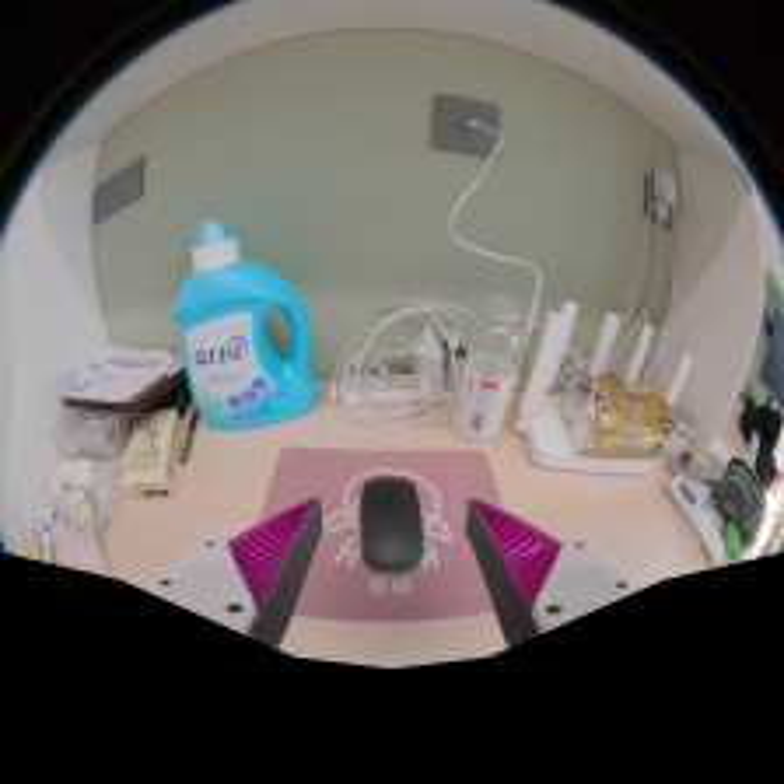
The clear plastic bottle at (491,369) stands 7 inches high.
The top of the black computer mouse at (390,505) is 1 inch above the work surface.
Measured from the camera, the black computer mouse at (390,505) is 11 inches away.
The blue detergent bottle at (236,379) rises 10 inches from the work surface.
